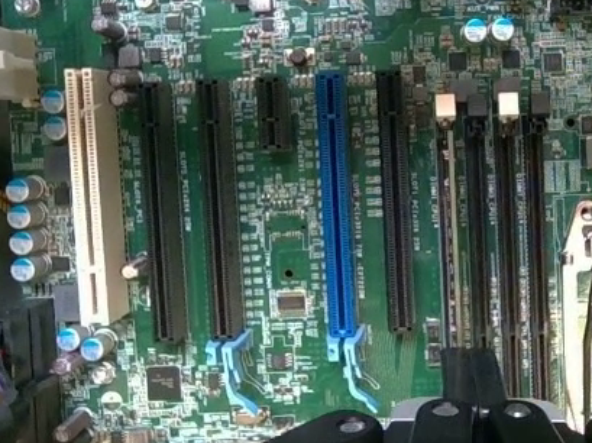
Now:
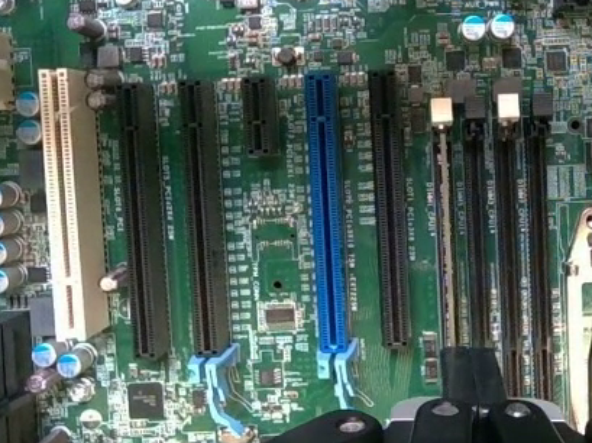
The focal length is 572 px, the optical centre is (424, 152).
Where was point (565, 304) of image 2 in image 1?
[560, 292]
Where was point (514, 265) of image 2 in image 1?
[513, 255]
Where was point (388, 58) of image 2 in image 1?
[394, 59]
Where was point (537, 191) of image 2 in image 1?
[535, 185]
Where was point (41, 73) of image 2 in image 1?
[67, 72]
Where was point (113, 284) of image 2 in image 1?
[134, 272]
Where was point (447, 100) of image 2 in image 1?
[451, 97]
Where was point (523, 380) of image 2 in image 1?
[521, 363]
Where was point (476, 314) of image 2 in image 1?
[477, 301]
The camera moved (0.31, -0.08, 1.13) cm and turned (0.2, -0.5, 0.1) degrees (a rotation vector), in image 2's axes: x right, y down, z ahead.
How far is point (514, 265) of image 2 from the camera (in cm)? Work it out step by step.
Match in image 1: (513, 255)
Lens distortion: small
Without the rotation = (513, 255) rotated by (-0.2, 0.5, -0.1) degrees = (518, 257)
Disparity in y = 257 − 265 = -8 px, too small to triangulate
Depth ≈ 18.8 cm
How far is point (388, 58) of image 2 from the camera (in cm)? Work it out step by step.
Match in image 1: (394, 59)
Lens distortion: small
Without the rotation = (394, 59) rotated by (-0.2, 0.5, -0.1) degrees = (399, 61)
Disparity in x = 399 − 388 = 11 px
Pixels from centre = 399 − 424 = -25 px
Depth = (focal length × move right − pixels from centre × move ahead) / disparity = (572 × 0.31 − (-25) × 1.13) / 11 = (177.32 − (-28.25)) / 11 = 205.57 / 11 = 18.7 cm
